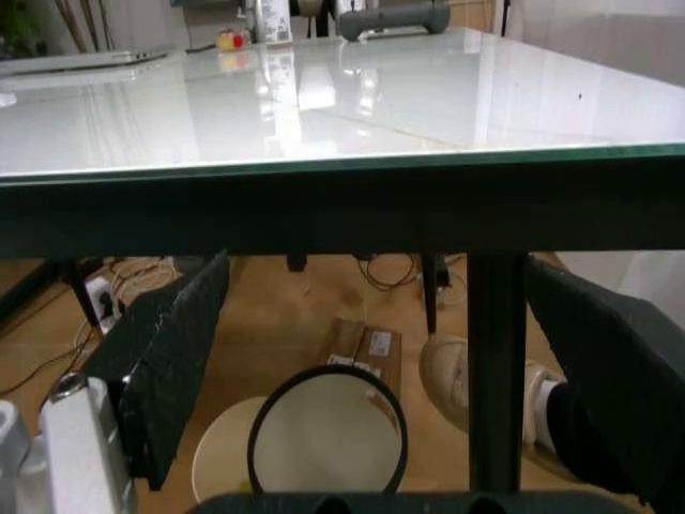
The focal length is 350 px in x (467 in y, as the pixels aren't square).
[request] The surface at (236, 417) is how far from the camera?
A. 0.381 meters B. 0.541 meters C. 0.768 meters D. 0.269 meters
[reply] C.
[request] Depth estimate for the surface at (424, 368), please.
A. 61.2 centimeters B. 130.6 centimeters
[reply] A.
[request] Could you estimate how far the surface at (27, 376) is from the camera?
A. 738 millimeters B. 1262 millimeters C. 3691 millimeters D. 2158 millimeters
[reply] B.
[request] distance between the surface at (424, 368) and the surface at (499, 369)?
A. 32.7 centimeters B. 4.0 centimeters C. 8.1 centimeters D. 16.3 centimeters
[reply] A.
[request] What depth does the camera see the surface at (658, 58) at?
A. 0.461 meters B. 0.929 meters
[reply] B.
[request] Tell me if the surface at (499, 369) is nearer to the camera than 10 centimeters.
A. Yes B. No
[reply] B.
